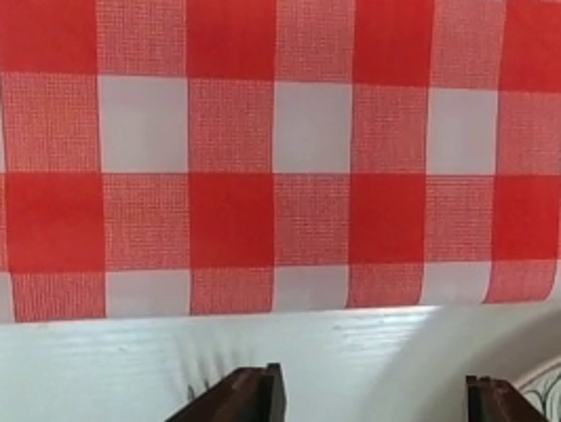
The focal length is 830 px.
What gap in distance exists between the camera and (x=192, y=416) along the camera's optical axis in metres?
0.120

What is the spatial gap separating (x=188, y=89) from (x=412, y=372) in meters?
0.151

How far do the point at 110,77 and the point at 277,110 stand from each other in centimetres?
5.5

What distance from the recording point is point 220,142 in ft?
0.960

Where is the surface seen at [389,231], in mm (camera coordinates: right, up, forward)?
(41, -8, 307)

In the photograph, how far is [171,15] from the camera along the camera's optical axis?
28.0 centimetres

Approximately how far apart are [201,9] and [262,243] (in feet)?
0.264

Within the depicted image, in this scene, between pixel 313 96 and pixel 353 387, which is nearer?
pixel 313 96

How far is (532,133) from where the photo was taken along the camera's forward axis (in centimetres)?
31.3

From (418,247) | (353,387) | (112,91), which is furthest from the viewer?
(353,387)

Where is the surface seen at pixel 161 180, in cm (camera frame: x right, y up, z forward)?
(-3.9, 1.0, 29.0)

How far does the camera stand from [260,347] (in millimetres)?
328

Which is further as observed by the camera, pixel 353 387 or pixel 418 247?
pixel 353 387

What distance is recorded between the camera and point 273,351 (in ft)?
1.081

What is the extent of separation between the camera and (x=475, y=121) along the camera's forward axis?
30.9 cm

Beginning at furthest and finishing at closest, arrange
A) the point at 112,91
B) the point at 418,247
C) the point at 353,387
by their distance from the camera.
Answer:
the point at 353,387 > the point at 418,247 > the point at 112,91

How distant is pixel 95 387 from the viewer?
317mm

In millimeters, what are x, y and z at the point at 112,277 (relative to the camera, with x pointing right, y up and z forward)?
(-56, -23, 289)

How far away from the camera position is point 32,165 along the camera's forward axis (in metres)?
0.281

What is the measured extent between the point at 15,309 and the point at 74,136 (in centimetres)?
6.1

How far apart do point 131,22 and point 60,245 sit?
7.6 cm

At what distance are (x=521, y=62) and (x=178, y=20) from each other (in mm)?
125

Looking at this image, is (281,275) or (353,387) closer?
(281,275)
